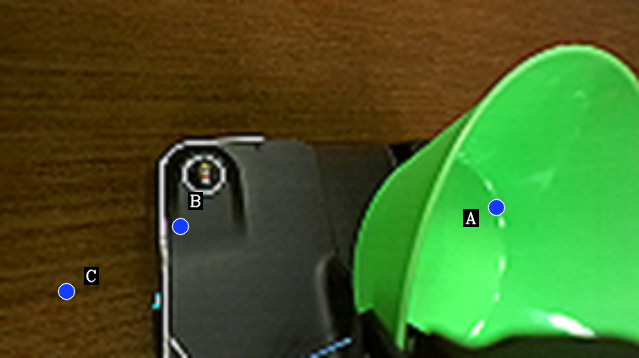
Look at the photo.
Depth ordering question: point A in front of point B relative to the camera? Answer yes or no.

Yes

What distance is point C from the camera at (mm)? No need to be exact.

489 mm

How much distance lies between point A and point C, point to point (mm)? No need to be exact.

565 mm

